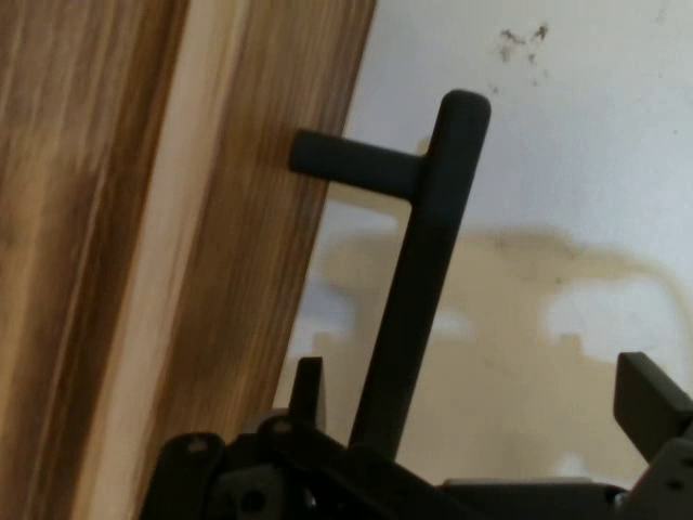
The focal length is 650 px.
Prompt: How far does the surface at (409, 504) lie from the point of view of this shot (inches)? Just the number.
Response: 3.9

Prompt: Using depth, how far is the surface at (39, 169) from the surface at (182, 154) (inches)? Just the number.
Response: 1.2

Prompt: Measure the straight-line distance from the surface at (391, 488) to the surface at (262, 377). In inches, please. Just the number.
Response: 5.6

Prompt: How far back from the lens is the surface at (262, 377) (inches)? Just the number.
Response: 9.4

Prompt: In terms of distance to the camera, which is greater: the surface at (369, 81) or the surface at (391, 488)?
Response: surface at (369, 81)

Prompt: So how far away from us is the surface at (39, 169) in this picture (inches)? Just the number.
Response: 5.6

